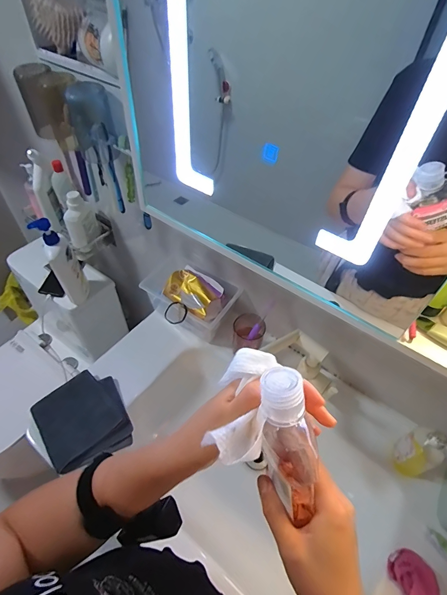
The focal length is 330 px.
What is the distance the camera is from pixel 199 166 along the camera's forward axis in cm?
232.2

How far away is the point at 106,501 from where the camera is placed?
0.997ft

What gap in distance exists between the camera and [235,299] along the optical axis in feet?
2.49

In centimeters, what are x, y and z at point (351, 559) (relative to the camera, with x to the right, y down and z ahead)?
(9.9, 20.1, 25.2)

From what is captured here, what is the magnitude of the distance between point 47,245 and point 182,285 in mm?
388

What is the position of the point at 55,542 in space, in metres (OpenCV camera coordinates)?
(-0.159, 0.232, 0.310)

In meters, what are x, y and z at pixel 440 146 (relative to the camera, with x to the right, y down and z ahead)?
(0.433, -0.301, 0.657)

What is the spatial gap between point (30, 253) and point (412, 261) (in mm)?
1163

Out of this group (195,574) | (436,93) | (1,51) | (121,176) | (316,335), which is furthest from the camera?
(1,51)

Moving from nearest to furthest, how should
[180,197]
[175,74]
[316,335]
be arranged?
1. [175,74]
2. [316,335]
3. [180,197]

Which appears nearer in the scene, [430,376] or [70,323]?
[430,376]

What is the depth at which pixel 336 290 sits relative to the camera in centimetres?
93.6

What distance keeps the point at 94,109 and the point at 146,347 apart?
51.6 centimetres

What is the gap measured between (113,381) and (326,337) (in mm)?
490

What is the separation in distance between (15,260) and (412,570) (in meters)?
1.29

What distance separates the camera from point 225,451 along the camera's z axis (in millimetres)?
244

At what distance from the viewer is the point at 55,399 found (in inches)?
26.39

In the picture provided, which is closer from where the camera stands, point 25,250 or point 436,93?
point 436,93

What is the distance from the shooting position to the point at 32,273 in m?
1.14

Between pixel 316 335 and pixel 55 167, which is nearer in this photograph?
pixel 316 335

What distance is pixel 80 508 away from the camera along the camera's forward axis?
318mm

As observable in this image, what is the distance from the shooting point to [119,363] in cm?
78.2

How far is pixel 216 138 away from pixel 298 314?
184.6 cm
